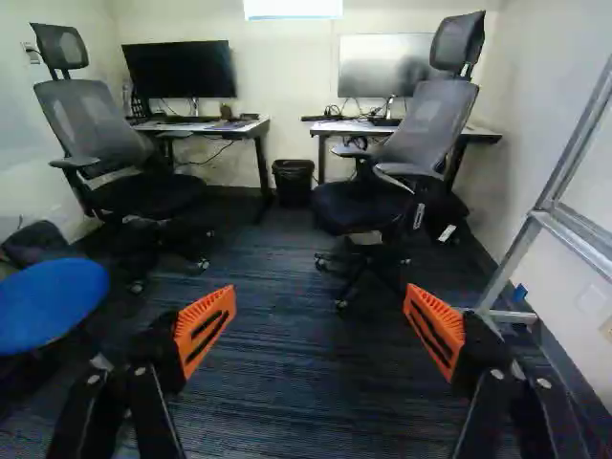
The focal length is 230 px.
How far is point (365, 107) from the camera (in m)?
1.91
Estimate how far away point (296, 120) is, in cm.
204.3
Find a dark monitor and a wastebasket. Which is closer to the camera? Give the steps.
Dark monitor: pixel (184, 69), depth ≈ 171.2 cm
Wastebasket: pixel (292, 172), depth ≈ 205.8 cm
Comparison: 171.2 < 205.8
Closer: dark monitor
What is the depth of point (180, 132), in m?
1.49
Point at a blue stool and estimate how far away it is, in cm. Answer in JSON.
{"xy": [62, 284], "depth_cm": 60.2}
